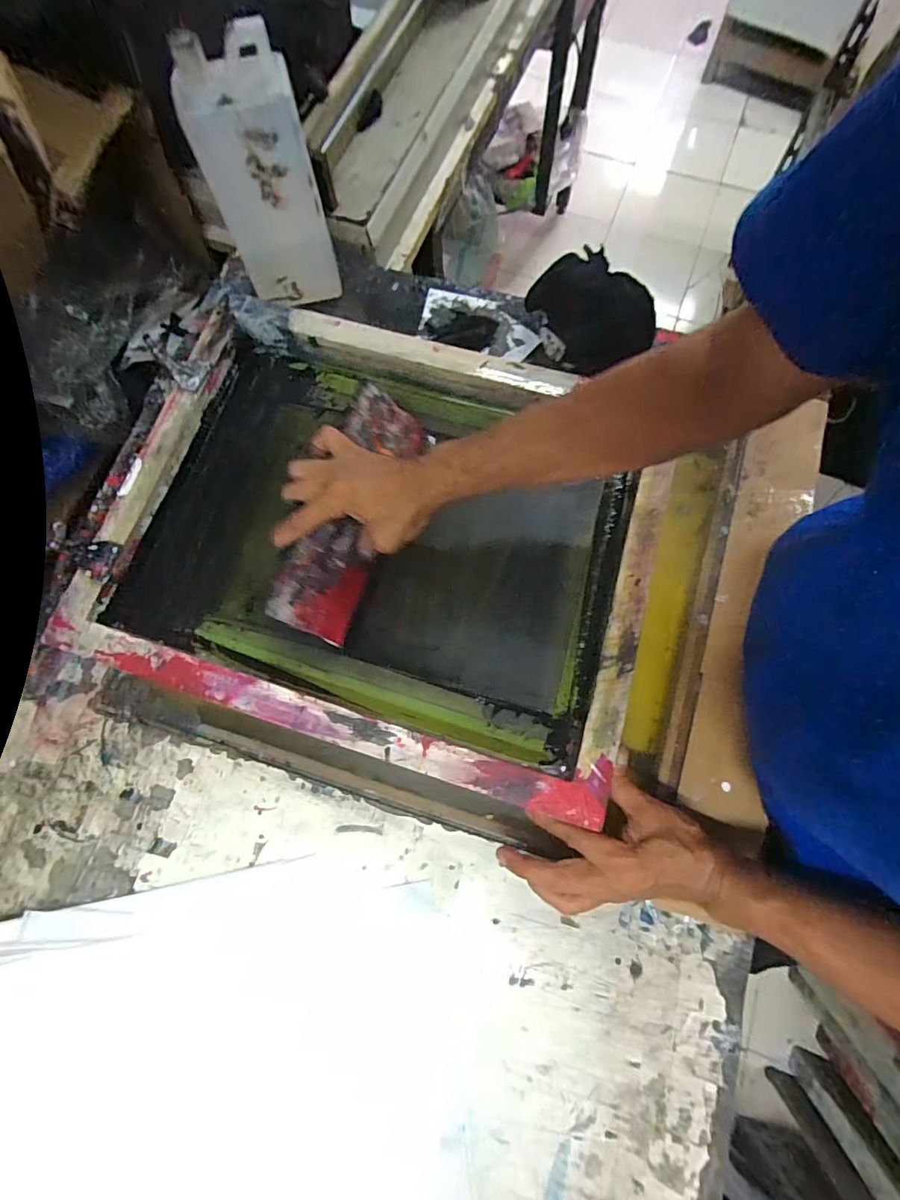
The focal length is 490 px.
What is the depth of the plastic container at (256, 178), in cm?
47.2
